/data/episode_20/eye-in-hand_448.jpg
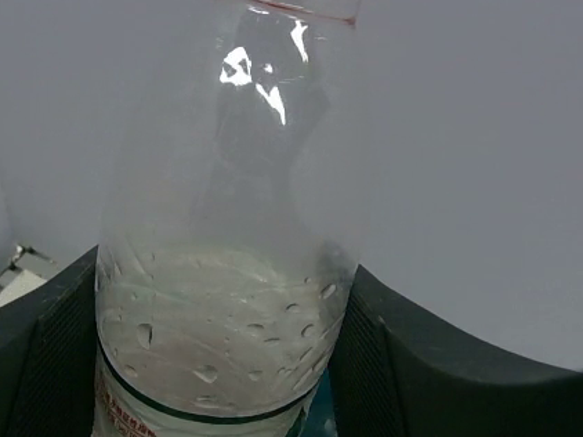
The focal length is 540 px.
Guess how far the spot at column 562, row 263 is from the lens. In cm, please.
36.1 centimetres
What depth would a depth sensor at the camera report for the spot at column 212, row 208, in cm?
10.1 centimetres
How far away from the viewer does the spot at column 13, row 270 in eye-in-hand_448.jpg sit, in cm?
58.7 centimetres
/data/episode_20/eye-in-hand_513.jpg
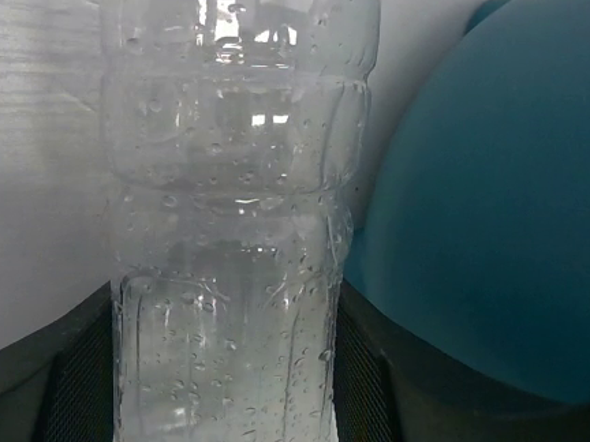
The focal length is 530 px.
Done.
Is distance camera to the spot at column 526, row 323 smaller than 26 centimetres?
yep
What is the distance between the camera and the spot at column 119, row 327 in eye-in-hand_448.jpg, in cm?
11.1 centimetres
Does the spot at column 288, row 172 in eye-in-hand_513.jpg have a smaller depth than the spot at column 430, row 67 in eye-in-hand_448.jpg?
yep
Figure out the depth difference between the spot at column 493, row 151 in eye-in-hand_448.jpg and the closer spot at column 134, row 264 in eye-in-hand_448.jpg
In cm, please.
22.4 centimetres
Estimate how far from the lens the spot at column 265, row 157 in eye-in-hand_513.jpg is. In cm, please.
11.3 centimetres
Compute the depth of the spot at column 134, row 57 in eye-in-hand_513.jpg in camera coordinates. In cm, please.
11.1 centimetres
